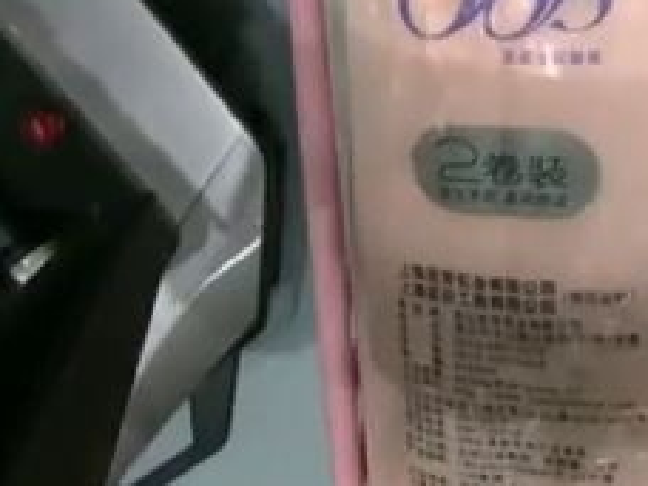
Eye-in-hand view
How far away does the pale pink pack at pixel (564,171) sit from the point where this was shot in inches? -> about 4.9 in
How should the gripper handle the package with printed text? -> It should grip the package gently by its sides to avoid crushing or tearing the wrapping.
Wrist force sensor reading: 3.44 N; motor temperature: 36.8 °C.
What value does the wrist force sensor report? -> 3.44 N
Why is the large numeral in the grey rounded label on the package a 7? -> The large numeral in that label is a 2, not a 7.
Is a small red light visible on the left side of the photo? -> Yes, it is.
